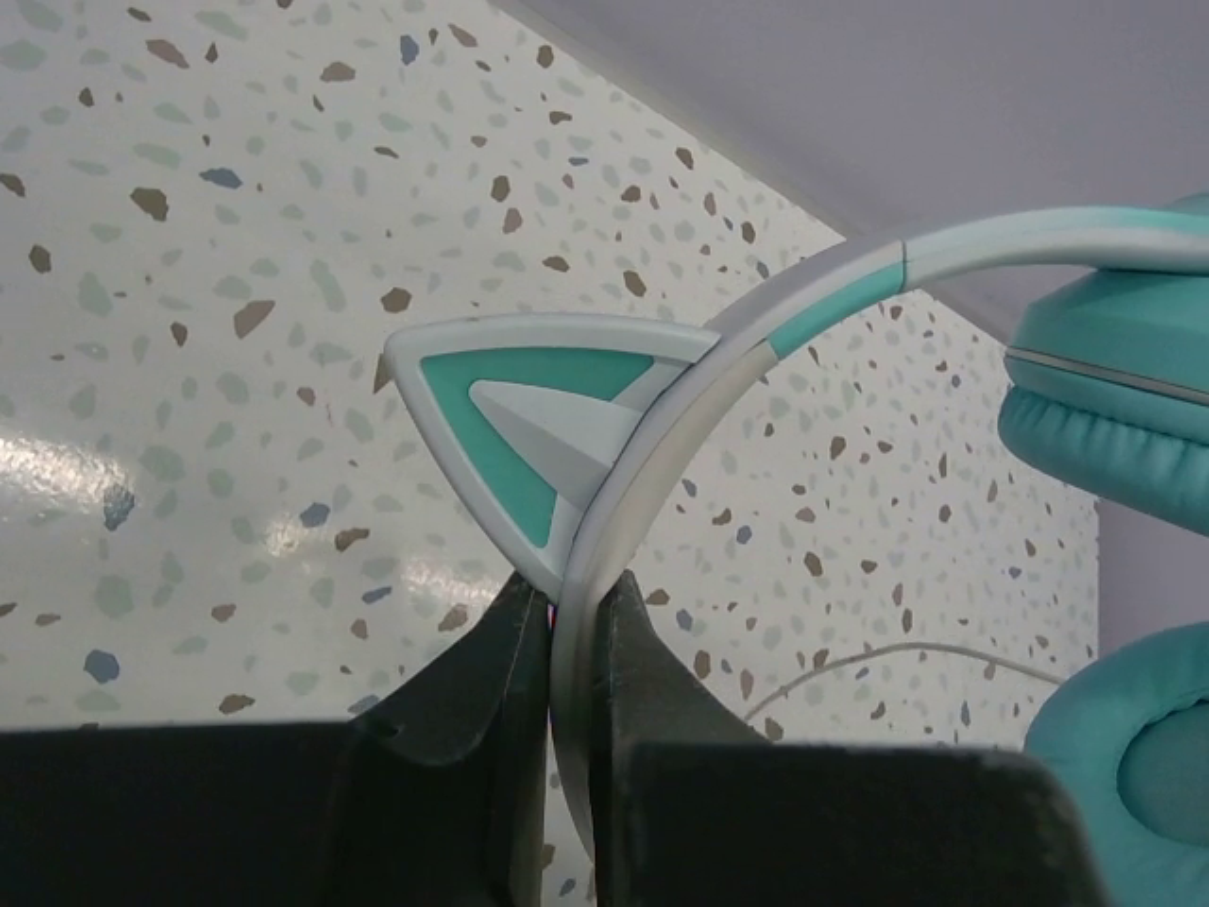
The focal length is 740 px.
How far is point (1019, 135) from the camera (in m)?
0.556
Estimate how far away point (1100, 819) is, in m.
0.149
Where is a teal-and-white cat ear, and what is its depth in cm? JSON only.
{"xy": [526, 405], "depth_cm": 11.6}
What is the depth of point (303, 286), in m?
0.410
